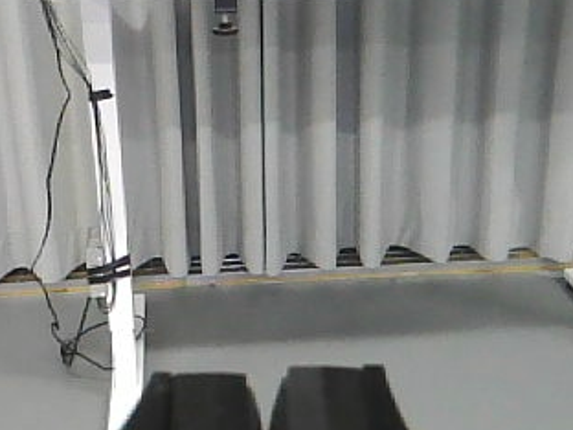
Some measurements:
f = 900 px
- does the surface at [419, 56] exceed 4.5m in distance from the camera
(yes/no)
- No
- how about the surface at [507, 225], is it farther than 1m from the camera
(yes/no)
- Yes
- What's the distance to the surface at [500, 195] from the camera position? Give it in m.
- 2.2m
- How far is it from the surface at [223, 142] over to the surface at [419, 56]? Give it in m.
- 0.5m
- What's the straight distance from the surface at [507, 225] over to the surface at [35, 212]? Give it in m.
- 1.1m
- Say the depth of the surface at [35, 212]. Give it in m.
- 2.1m
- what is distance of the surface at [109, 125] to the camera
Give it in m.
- 1.5m
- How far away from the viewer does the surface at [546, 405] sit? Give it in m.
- 1.7m
